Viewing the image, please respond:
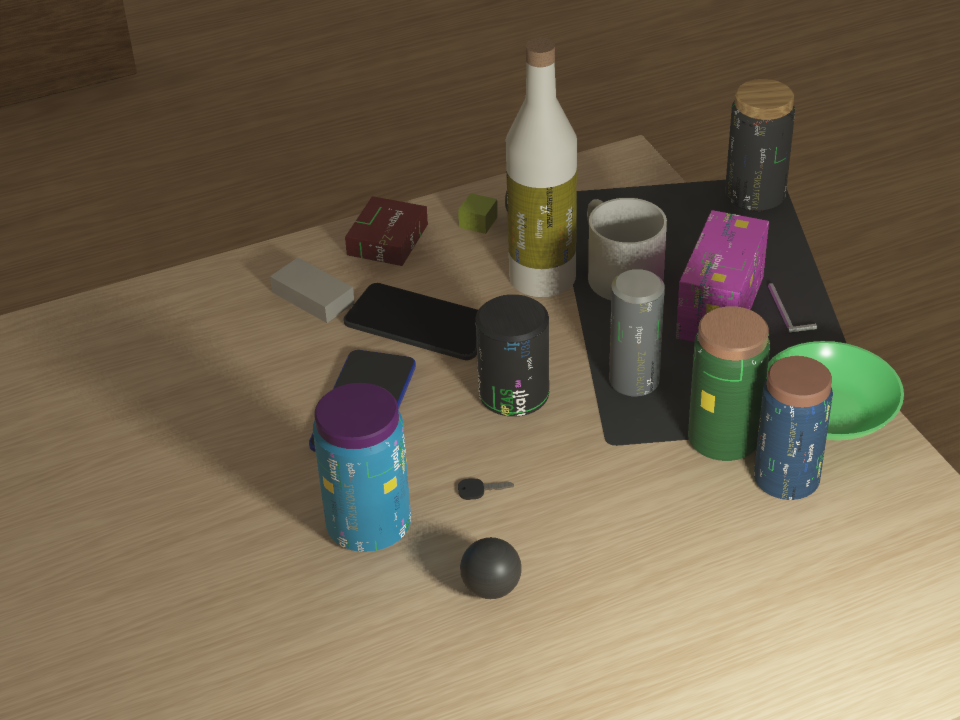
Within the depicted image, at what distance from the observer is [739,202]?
1.96 meters

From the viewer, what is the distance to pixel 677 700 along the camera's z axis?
1444mm

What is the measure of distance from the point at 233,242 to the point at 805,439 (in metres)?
1.88

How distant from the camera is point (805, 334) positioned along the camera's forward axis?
1.80 metres

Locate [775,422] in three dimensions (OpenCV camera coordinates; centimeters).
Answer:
(27.7, 5.9, 155.4)

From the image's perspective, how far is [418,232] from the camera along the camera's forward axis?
1.94 m

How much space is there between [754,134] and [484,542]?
0.65 m

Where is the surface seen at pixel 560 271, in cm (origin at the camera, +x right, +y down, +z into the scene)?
(9.0, -9.8, 184.6)

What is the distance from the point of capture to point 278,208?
331.8 cm

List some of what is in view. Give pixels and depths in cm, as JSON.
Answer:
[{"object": "bottle", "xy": [541, 183], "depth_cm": 176.0}, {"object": "can", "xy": [636, 332], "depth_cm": 167.2}]

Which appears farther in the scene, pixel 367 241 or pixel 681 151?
pixel 681 151

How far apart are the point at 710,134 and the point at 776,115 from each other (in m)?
1.60

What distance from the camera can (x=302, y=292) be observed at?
6.059ft

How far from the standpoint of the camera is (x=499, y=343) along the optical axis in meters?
1.65

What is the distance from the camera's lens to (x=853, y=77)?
3.61 meters

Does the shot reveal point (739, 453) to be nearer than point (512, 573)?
No

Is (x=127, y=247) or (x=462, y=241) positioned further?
(x=127, y=247)

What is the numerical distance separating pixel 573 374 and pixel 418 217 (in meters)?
0.30
